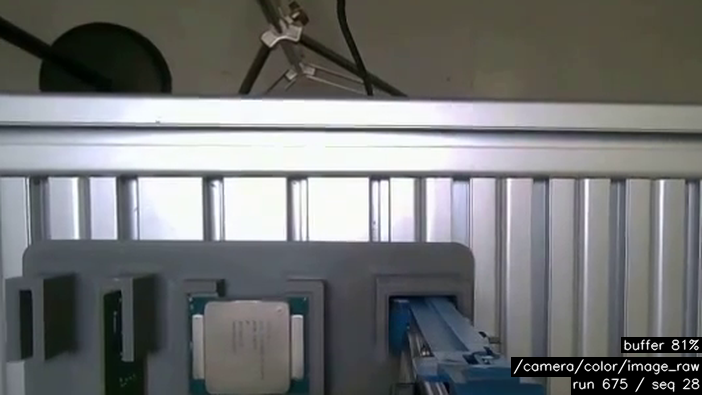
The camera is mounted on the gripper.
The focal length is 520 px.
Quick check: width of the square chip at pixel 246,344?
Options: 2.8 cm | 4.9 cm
4.9 cm
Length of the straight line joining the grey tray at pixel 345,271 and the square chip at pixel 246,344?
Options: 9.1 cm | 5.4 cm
5.4 cm
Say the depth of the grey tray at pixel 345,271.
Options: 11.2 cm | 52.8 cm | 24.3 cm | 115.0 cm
24.3 cm
